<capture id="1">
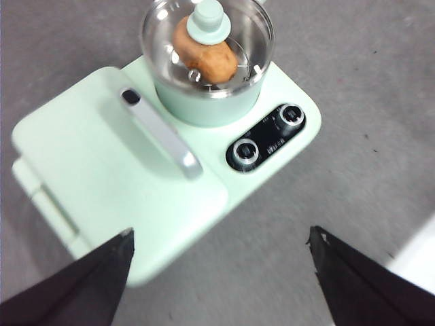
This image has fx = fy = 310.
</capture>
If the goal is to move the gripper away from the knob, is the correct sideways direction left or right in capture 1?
Left.

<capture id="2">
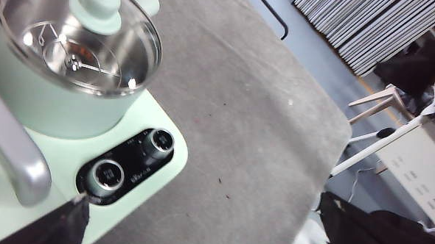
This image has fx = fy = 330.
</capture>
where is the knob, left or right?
Left.

